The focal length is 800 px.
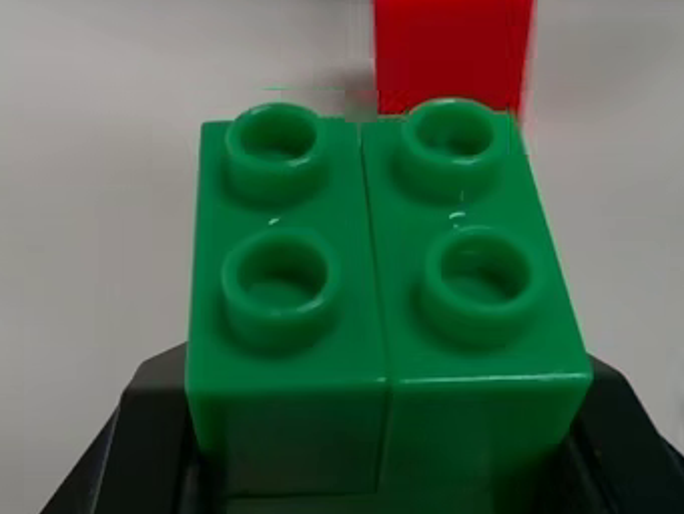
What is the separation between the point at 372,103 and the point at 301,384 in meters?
0.133

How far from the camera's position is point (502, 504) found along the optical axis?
7.7 cm

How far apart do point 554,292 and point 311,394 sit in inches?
0.97

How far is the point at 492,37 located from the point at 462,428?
108 millimetres

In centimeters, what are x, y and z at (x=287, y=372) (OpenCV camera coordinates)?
(-0.5, 1.0, 6.5)

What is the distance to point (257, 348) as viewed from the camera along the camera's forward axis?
0.067m

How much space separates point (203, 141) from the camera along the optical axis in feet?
0.285

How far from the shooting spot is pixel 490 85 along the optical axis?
0.165 metres

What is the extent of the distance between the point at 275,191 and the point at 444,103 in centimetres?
2.1

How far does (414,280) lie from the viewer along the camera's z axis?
2.85 inches

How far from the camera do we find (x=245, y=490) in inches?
2.91

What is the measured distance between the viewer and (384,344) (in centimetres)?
6.7

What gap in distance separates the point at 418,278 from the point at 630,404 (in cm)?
2.3

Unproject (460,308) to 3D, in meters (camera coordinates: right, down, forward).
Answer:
(0.010, 0.004, 0.066)

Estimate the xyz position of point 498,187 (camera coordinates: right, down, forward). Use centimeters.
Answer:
(1.5, -0.7, 8.1)

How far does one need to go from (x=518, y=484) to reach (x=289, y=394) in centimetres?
2.5

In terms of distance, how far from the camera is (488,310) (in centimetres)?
6.6

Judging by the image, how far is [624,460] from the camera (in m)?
0.067
